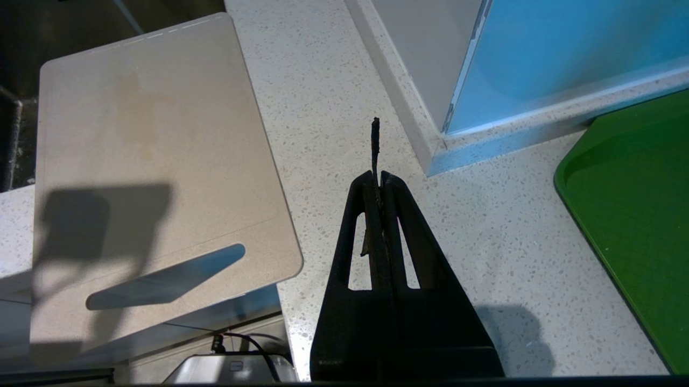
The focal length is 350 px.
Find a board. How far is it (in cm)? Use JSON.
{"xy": [150, 162], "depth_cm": 39.2}
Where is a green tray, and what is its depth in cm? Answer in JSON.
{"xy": [635, 204], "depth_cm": 33.7}
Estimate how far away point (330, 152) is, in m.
0.386
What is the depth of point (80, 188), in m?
0.383
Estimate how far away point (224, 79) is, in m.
0.436
